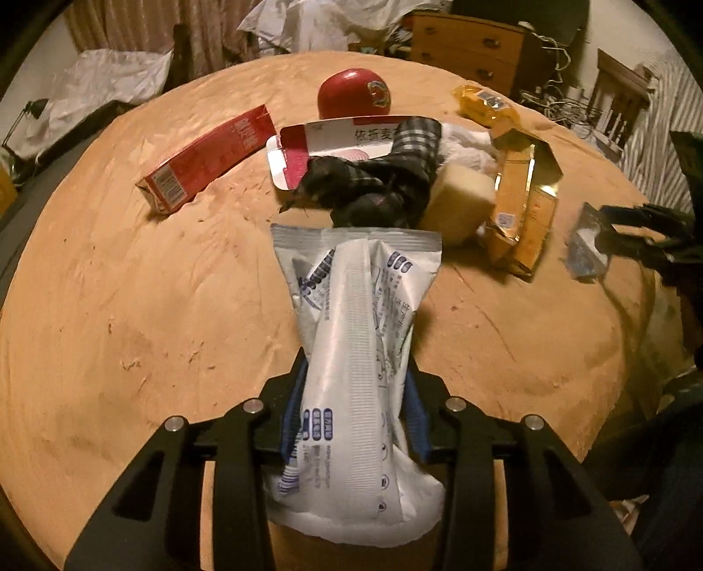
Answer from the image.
Input: Tell me the distance between the camera and the plaid cloth at (387, 176). No need to be exact. Say it as you would aloud.
Output: thirteen centimetres
Input: Tell me: the cream block at (462, 198) or the red carton at (207, 163), which is nearer the camera?
Output: the cream block
Input: Depth estimate for the round tan table at (132, 308), please. No need to be exact. Say it as you would aloud.
Output: thirteen centimetres
Input: distance camera the point at (162, 181)
No need to be exact. Say it as you would aloud.
Output: sixteen centimetres
Input: i need the depth for the red-and-white flattened carton at (334, 141)
No need to be exact. Say it as you would aloud.
Output: eighteen centimetres
Input: Please tell me the depth of the white printed wrapper at (356, 286) as seen from the camera. No need to be exact. Say it as you would aloud.
Output: ten centimetres
